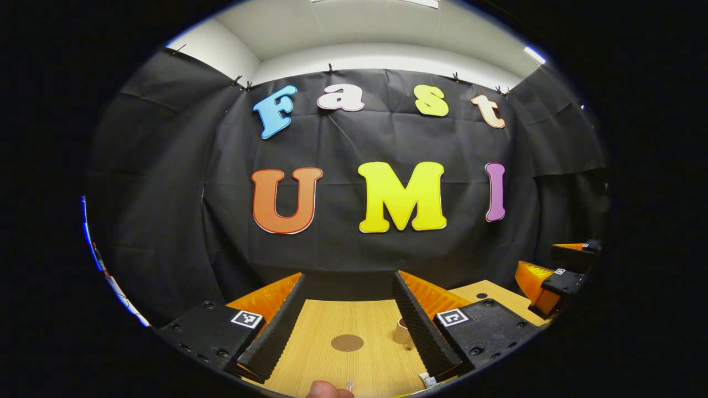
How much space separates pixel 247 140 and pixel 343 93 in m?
0.460

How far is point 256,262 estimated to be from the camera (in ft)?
1.853

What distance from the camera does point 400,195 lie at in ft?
1.863

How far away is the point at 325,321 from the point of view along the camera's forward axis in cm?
43.0

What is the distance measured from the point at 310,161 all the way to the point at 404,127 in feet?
1.225

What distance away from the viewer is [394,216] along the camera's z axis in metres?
0.565

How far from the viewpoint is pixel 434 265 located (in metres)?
0.556

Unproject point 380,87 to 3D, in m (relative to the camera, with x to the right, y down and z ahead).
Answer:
(0.115, -0.556, 0.603)

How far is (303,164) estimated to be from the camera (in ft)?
1.925

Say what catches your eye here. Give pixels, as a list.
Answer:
- cup [402,331]
- flat round brown coaster [347,342]

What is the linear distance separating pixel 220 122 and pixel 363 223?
33.60 inches

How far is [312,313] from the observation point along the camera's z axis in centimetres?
47.2

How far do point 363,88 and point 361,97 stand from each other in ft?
0.239

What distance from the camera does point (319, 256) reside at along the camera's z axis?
564 millimetres

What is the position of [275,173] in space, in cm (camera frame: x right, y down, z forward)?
(-28.5, -11.2, 58.5)
